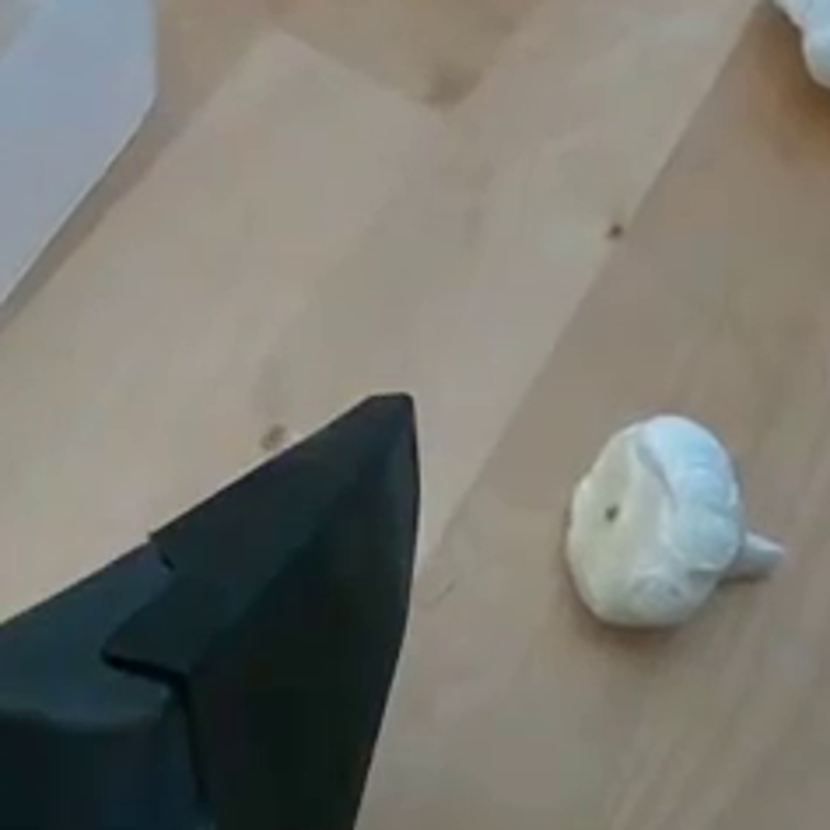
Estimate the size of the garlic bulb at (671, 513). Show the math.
Actual span ≈ 3.4 cm
Endpoints: (571, 572), (735, 477)
Apparent span = √((735 − 571)² + (572 − 477)²) = 190 px
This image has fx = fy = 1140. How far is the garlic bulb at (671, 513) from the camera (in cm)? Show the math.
Distance = focal length × actual span ÷ apparent span = 1140 × 3.4 ÷ 190 = 20.4 cm
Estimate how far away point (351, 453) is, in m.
0.091
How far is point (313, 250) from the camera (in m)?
0.236
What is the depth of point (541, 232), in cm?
24.6
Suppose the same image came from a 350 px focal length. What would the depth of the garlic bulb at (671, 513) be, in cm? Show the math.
Distance = focal length × actual span ÷ apparent span = 350 × 3.4 ÷ 190 = 6.3 cm
